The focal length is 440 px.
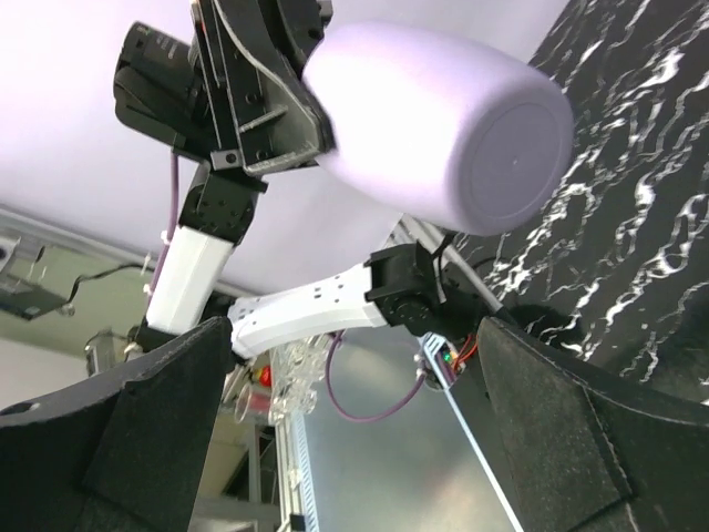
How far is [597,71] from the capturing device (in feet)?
1.675

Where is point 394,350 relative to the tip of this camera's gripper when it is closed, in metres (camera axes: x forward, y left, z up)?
(0.521, -0.057, -0.104)

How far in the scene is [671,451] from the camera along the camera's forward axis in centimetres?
5.7

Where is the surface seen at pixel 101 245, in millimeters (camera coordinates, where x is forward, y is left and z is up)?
(703, 421, 41)

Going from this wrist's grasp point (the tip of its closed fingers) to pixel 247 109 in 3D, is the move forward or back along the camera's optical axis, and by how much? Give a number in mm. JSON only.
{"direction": "forward", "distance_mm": 77}

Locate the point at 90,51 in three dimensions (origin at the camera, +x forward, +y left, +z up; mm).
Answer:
(573, 359, 293)

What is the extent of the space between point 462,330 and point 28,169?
660mm

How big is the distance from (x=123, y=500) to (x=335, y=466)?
67.3cm

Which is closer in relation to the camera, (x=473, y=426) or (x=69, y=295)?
(x=473, y=426)

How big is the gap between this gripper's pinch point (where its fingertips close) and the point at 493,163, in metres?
0.070

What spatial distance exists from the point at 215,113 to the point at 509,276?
392 millimetres

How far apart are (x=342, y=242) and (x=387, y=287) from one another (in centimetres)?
36.3

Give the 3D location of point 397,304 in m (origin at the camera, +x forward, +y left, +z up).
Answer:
(0.455, -0.040, -0.035)

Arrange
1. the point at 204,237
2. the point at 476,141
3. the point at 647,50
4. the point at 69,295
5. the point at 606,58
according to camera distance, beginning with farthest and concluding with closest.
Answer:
the point at 69,295, the point at 606,58, the point at 647,50, the point at 204,237, the point at 476,141

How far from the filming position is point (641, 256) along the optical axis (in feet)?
1.265

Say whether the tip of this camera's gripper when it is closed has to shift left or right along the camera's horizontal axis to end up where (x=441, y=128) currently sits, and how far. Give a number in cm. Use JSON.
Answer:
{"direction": "right", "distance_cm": 2.6}

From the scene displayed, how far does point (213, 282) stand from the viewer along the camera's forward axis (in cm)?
44.0

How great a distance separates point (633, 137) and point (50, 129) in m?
0.743

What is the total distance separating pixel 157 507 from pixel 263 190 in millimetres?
293

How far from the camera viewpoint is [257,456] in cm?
268.3

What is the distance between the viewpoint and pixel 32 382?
215.8 cm

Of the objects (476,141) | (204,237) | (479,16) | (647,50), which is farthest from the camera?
(479,16)

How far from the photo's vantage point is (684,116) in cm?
39.8

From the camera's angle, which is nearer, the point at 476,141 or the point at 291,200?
the point at 476,141

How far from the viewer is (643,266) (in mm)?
381

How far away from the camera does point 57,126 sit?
611 mm

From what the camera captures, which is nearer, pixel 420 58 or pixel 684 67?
pixel 420 58
